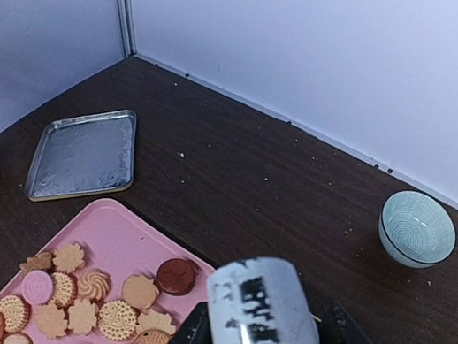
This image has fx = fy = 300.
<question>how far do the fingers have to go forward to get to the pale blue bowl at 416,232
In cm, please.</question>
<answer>about 23.2 cm</answer>
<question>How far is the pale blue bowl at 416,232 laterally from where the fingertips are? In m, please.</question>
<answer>right 0.209 m</answer>
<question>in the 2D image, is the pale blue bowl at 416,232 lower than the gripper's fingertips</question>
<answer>no</answer>
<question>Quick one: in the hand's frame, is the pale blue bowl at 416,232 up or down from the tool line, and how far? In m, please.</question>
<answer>down 0.158 m</answer>
